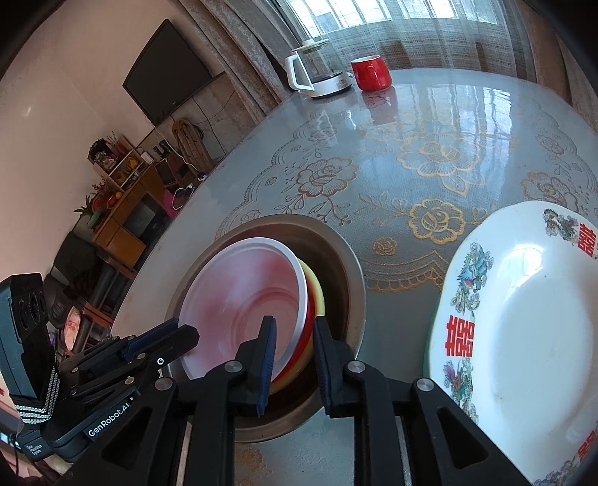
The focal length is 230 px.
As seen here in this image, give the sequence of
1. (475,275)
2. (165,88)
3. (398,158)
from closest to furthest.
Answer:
(475,275) → (398,158) → (165,88)

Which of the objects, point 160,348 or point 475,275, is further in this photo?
point 160,348

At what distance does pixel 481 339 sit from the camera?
8.8cm

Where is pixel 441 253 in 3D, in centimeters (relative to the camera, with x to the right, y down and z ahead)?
(12.2, -0.6, 16.2)

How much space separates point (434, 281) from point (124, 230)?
2.794 metres

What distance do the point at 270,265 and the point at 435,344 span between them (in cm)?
12.7

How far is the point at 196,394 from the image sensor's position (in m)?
0.065

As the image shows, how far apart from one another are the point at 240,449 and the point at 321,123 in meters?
0.519

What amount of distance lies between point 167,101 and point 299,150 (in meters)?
1.719

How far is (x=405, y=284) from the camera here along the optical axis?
6.47 inches

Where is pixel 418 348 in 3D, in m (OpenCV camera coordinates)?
(0.086, 0.060, 0.133)

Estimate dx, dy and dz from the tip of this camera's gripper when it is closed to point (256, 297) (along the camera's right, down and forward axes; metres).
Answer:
(-0.034, -0.005, 0.065)

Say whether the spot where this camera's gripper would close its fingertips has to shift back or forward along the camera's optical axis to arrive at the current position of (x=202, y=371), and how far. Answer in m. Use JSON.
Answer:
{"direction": "forward", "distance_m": 0.023}

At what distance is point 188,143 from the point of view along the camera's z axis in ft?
5.228

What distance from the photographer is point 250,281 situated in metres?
0.190

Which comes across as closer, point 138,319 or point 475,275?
point 475,275

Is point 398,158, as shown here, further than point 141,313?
No

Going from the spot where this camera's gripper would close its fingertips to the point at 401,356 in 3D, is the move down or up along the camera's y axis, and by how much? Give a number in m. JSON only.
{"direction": "down", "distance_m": 0.029}

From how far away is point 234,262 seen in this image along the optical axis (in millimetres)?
183

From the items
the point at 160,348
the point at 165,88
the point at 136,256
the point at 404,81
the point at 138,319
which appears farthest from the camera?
the point at 136,256

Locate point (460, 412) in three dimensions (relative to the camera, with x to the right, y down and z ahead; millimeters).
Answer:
(55, 50, 48)

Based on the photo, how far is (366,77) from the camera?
1.279 ft

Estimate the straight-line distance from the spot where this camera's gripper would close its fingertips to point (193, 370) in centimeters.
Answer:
9.2

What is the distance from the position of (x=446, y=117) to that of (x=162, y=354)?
0.469 m

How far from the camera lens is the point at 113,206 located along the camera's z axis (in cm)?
201.6

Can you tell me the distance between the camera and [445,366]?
0.082m

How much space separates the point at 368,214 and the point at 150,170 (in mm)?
2754
